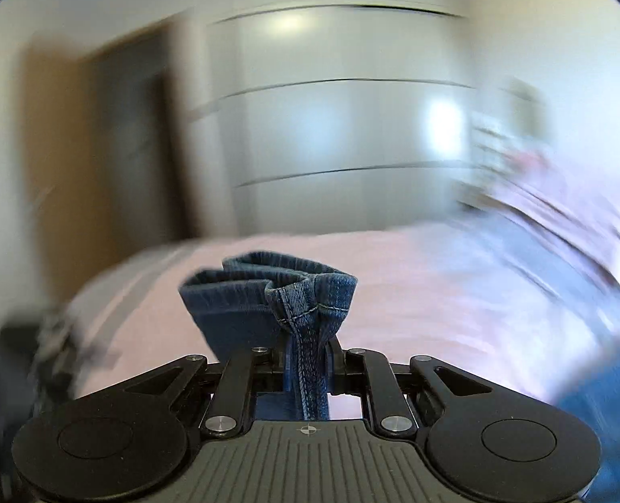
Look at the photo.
1. Camera-to-brown door at <88, 149> range in centimeters?
I'd say 152 cm.
2. Camera-to-spot at <456, 30> range in centimeters?
I'd say 142 cm.
3. Camera-to-spot at <340, 103> range in centimeters?
I'd say 161 cm.
4. Camera-to-jeans at <284, 300> range in centimeters?
I'd say 11 cm.
5. Camera-to-spot at <315, 227> range in centimeters?
I'd say 182 cm.
6. Camera-to-spot at <244, 145> range in centimeters?
I'd say 165 cm.
7. In this picture, how far from the camera is the spot at <279, 377> in centimeters?
The spot at <279, 377> sits about 9 cm away.
